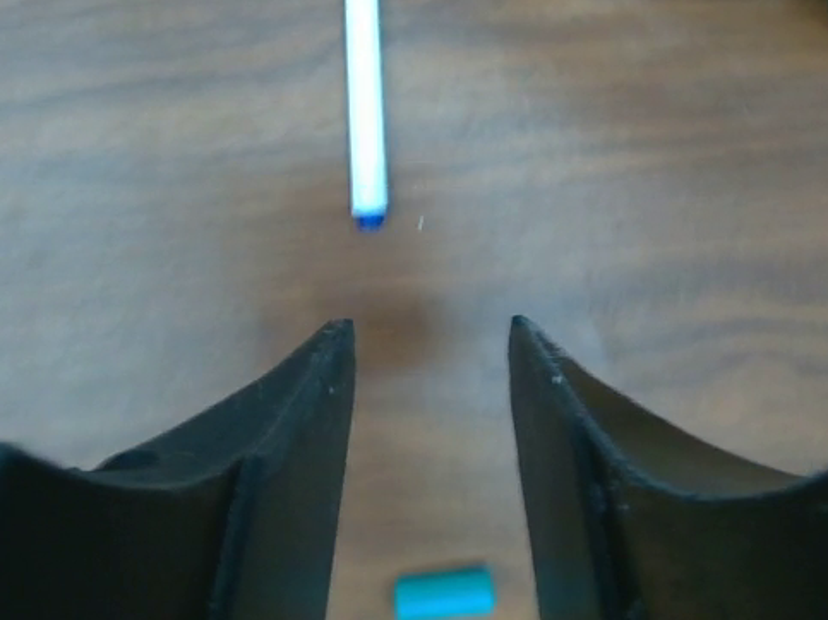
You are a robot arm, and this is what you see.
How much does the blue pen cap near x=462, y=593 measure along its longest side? Roughly 1.2 inches
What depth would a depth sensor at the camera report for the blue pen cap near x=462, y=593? Roughly 8.2 inches
